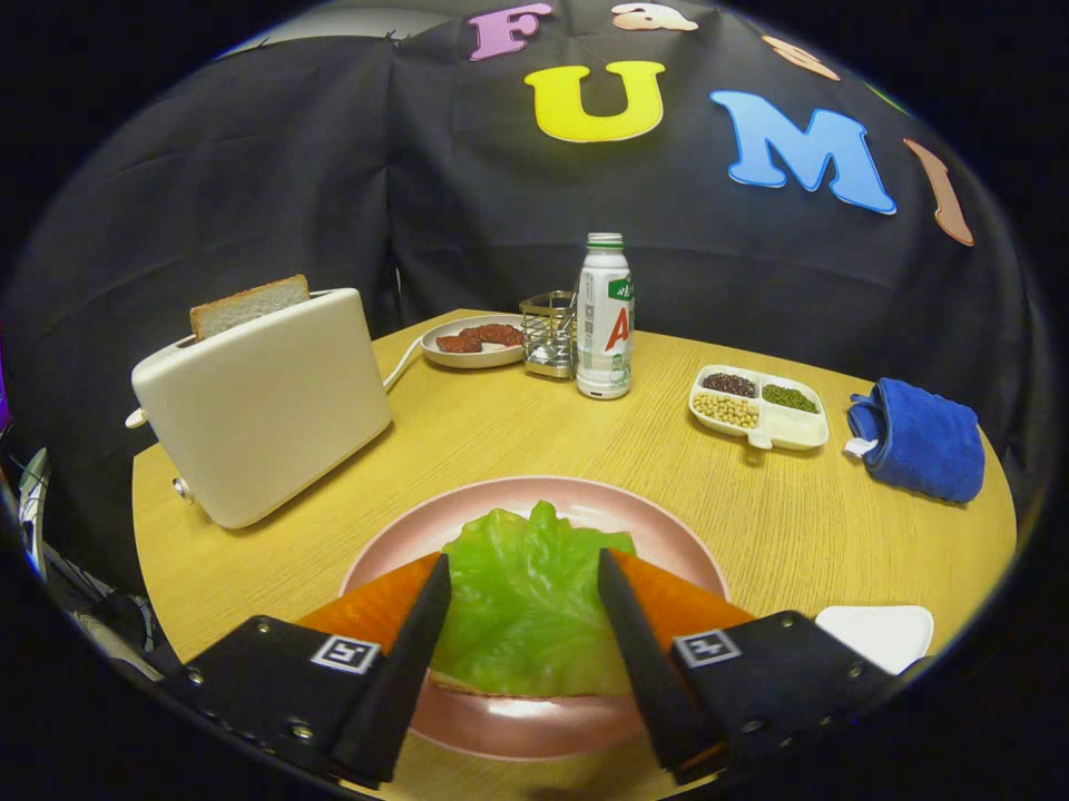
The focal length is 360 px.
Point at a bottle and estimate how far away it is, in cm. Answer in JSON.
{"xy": [604, 316], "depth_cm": 34.9}
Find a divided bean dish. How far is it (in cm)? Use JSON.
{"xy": [758, 407], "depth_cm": 32.0}
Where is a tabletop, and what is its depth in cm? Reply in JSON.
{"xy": [494, 434], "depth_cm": 34.8}
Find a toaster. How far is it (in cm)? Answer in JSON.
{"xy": [265, 407], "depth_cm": 21.5}
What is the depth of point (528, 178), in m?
0.588
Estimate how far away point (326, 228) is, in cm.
65.2
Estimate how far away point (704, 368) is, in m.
0.396
